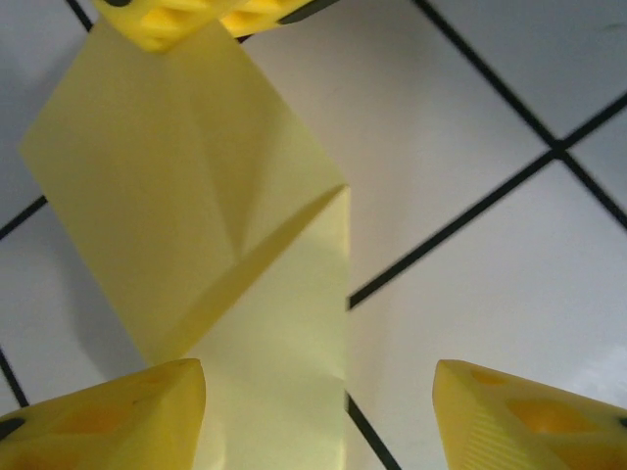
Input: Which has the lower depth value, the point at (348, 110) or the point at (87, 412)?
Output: the point at (87, 412)
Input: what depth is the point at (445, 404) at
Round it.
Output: about 9 cm
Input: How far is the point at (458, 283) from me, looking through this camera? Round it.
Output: about 12 cm
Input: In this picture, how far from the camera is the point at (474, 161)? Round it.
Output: about 12 cm
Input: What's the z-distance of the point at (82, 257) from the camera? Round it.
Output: about 14 cm
